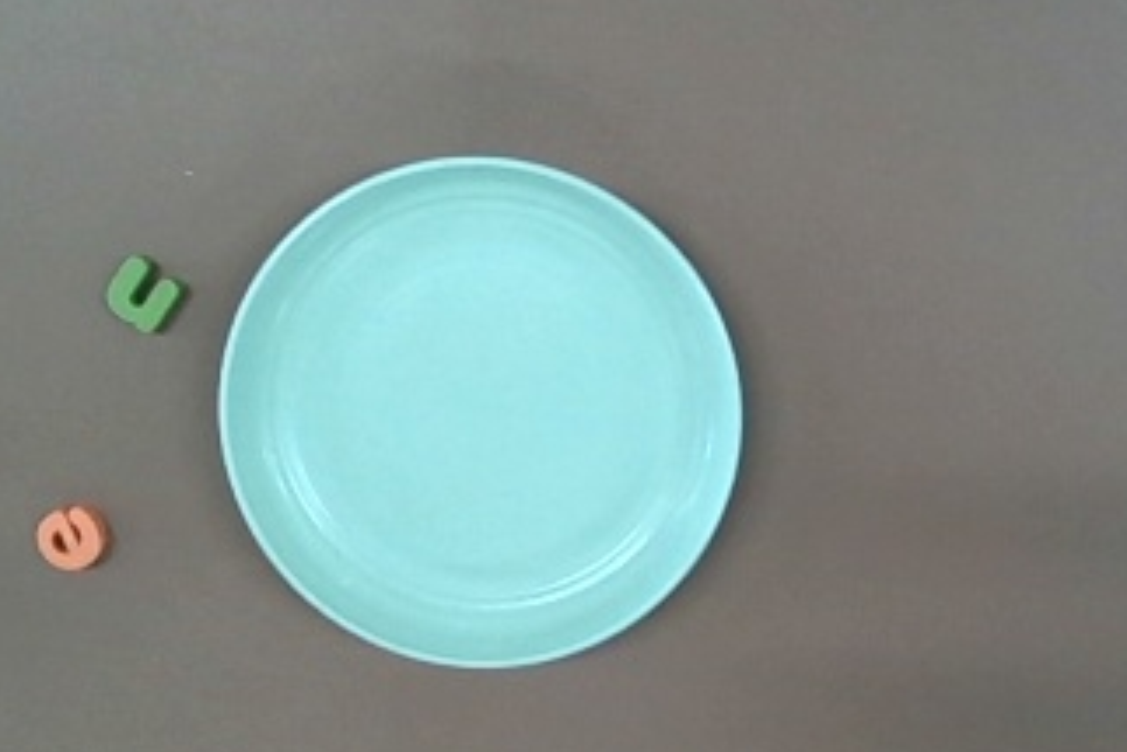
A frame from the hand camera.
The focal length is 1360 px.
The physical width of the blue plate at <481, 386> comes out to 19.8 centimetres.
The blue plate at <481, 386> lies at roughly 53.4 centimetres from the camera.
